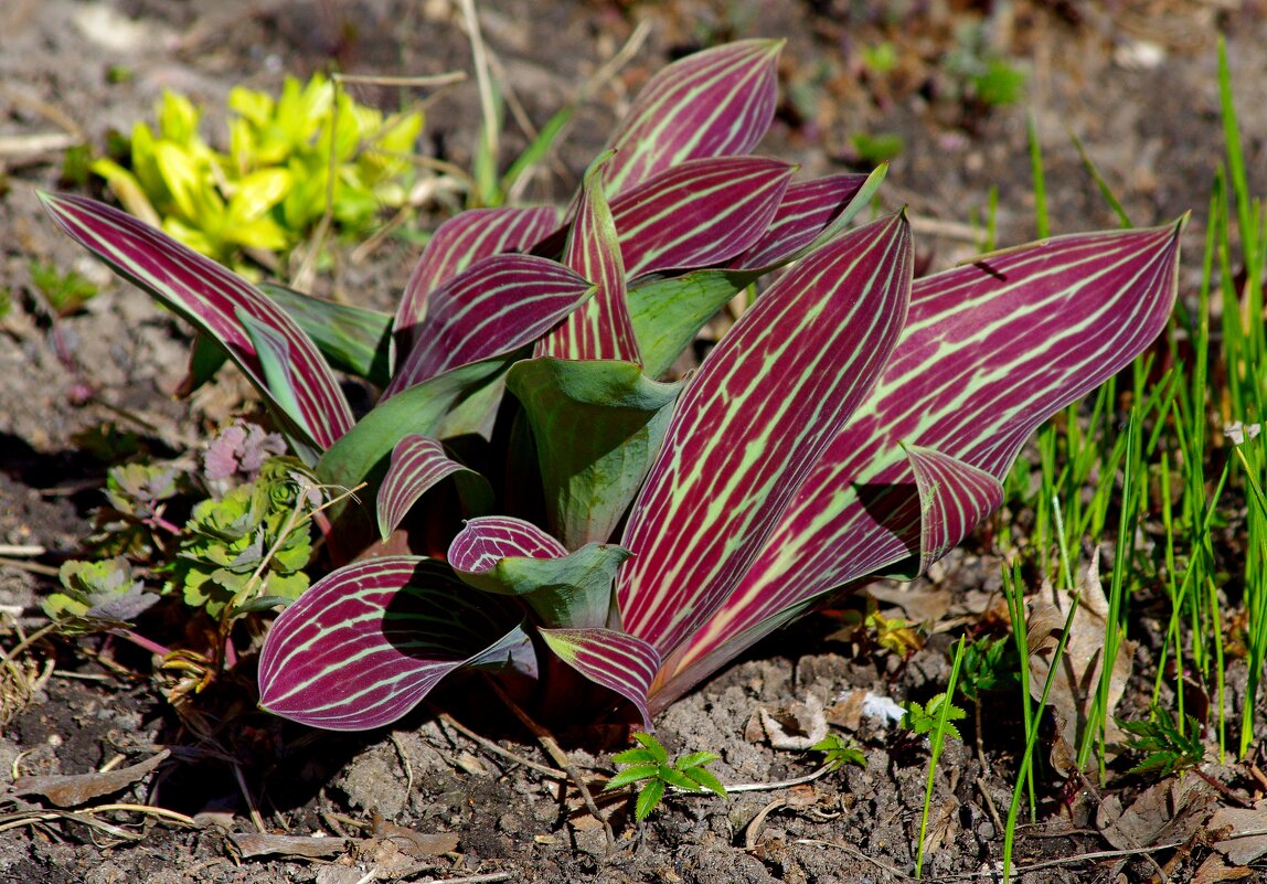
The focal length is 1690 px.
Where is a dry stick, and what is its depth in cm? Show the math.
Position in the image: (557, 758)
Edges: (491, 679), (615, 844)
Apparent span = √((615 − 491)² + (844 − 679)²) = 206 px
True span ≈ 5.8 cm
Distance from the camera = focal length × true span / apparent span = 1690 × 5.8 / 206 = 47.6 cm
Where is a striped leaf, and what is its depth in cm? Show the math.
Position in the image: (953, 413)
Edges: (657, 702), (1173, 226)
Apparent span = √((1173 − 657)² + (702 − 226)²) = 702 px
True span ≈ 19.3 cm
Distance from the camera = focal length × true span / apparent span = 1690 × 19.3 / 702 = 46.5 cm
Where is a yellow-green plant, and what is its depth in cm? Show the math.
Position in the image: (265, 170)
Edges: (110, 185), (412, 147)
Apparent span = √((412 − 110)² + (185 − 147)²) = 304 px
True span ≈ 11.6 cm
Distance from the camera = focal length × true span / apparent span = 1690 × 11.6 / 304 = 64.5 cm
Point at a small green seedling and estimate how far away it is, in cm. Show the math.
Position in the image: (661, 774)
Edges: (608, 780), (725, 787)
Apparent span = √((725 − 608)² + (787 − 780)²) = 117 px
True span ≈ 3.0 cm
Distance from the camera = focal length × true span / apparent span = 1690 × 3.0 / 117 = 43.3 cm
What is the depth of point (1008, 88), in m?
0.77
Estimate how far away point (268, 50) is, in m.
0.78
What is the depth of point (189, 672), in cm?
48.8
